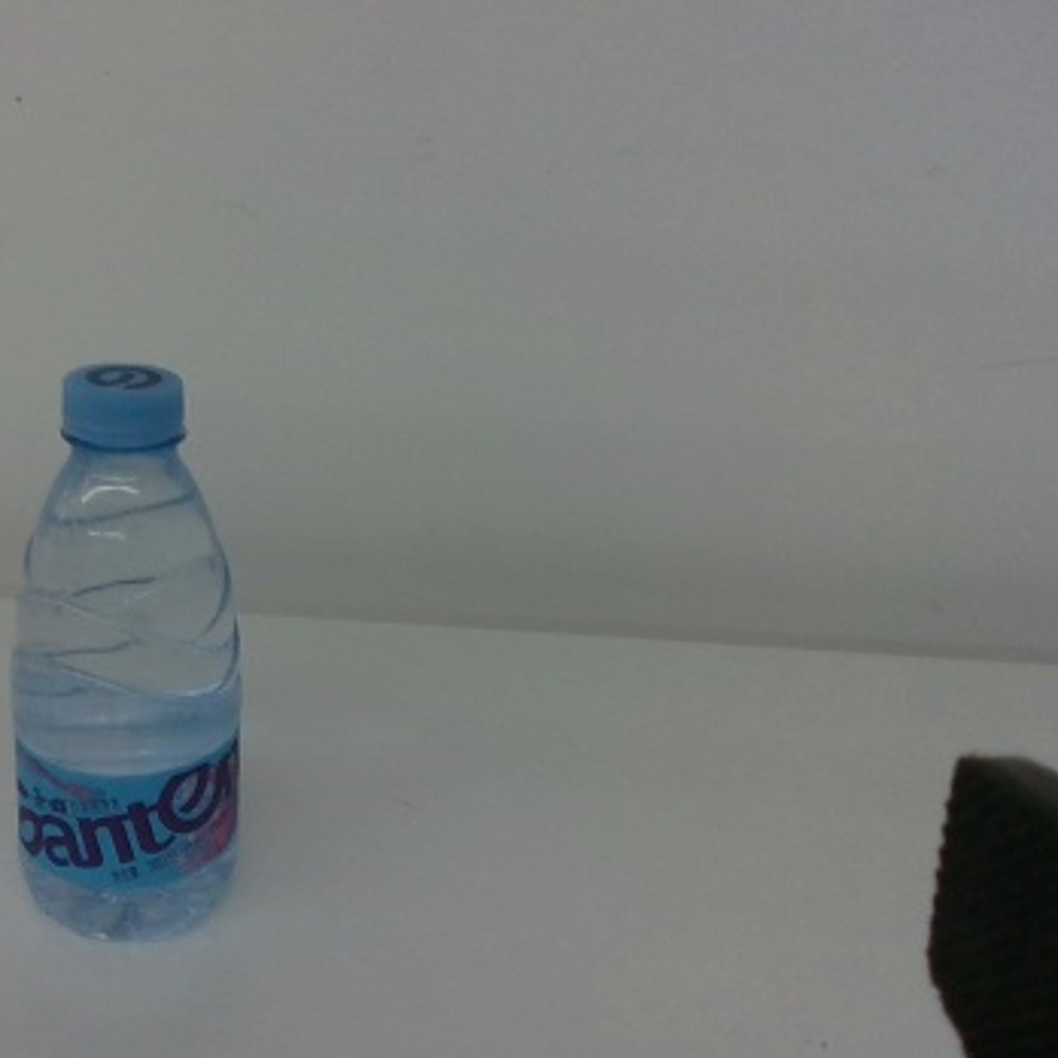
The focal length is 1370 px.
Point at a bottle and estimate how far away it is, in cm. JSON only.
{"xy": [126, 621], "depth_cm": 36.2}
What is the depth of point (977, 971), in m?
0.112
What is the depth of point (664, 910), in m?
0.440
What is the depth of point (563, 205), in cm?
57.9
